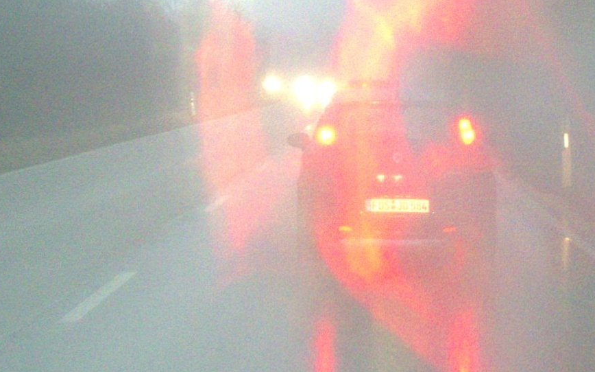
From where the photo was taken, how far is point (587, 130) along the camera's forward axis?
32.6 m

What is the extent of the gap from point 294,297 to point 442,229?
50.0 inches

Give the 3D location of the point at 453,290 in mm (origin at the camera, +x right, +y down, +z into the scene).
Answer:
(1215, 809, 18292)

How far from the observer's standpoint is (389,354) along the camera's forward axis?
18.3m

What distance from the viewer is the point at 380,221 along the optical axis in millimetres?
18291

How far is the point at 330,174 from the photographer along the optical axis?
18398 mm

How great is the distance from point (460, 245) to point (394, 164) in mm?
805

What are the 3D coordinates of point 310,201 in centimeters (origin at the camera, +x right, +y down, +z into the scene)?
(10, 12, 1833)

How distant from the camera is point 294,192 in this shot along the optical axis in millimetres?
18375

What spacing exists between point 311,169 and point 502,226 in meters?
1.55

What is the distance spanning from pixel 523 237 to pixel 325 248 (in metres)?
1.55

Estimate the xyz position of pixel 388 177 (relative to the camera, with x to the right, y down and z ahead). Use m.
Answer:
(0.70, -0.07, 18.24)

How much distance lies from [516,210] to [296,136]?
183 centimetres

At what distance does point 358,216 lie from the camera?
18400 mm

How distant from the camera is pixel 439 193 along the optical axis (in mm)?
18304

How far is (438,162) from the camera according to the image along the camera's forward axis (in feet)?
60.0

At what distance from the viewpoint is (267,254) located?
721 inches

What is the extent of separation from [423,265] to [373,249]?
41cm
